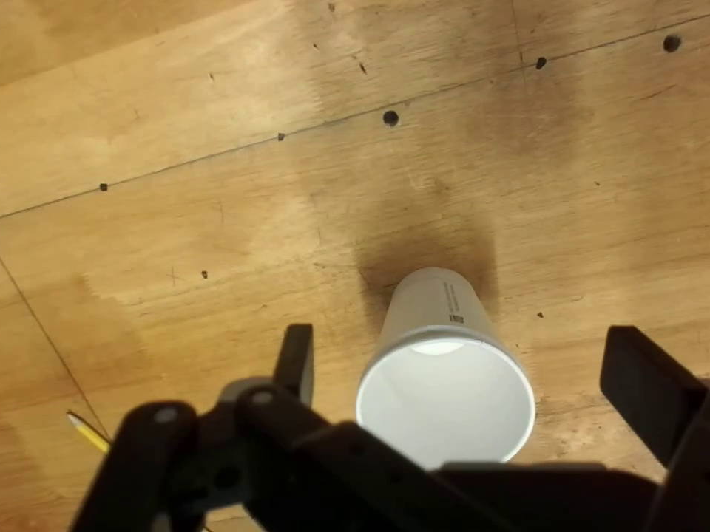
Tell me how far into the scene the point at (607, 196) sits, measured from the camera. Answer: 33.5 centimeters
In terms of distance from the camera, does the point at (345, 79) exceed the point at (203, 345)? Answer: no
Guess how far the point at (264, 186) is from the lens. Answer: 35.3 centimeters
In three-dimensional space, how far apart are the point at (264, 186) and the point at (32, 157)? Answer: 15.6 centimeters
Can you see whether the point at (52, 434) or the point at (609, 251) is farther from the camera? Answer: the point at (52, 434)
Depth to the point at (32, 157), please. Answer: 36.1 centimeters
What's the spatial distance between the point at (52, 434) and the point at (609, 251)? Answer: 46.0 centimeters
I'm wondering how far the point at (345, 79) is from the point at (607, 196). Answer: 17.6 centimeters
